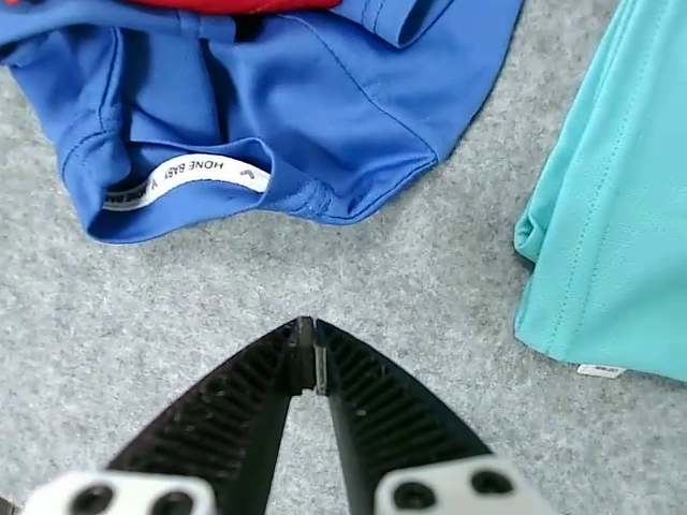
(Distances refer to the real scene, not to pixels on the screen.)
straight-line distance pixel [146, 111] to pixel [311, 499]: 7in.
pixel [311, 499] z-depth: 8in.
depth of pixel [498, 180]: 7in.
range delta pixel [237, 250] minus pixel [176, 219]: 1in.
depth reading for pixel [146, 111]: 7in.
